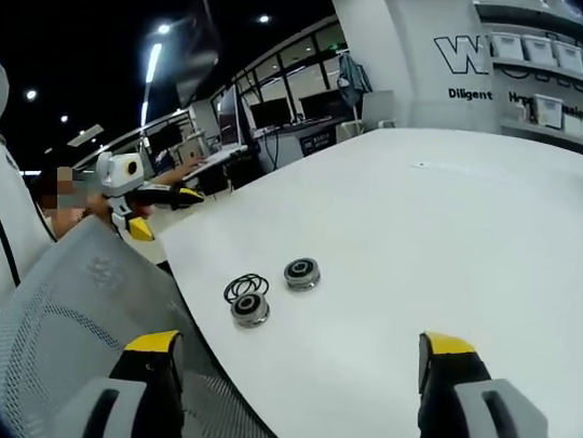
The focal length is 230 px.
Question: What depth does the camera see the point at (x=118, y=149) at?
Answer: Looks like 428.9 cm.

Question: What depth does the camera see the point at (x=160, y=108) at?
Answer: Looks like 428.9 cm.

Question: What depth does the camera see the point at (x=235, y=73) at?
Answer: Looks like 422.0 cm.

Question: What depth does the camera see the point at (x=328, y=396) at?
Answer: Looks like 13.8 cm.

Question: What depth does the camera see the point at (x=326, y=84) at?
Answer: Looks like 342.3 cm.

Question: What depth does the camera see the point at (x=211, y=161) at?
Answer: Looks like 80.4 cm.

